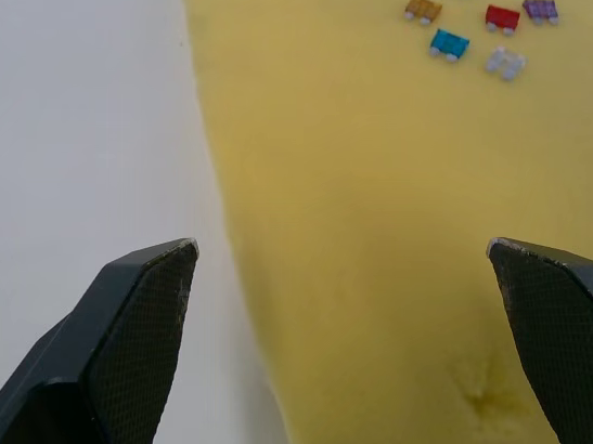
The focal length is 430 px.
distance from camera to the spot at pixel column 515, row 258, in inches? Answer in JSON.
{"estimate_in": 3.6}
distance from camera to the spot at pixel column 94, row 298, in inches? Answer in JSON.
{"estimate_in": 2.7}
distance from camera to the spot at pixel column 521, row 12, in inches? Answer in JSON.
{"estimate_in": 9.5}
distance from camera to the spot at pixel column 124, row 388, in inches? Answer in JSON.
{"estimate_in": 2.5}
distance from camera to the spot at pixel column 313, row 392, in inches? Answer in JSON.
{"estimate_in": 4.1}
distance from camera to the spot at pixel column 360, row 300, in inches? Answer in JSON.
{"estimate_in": 4.5}
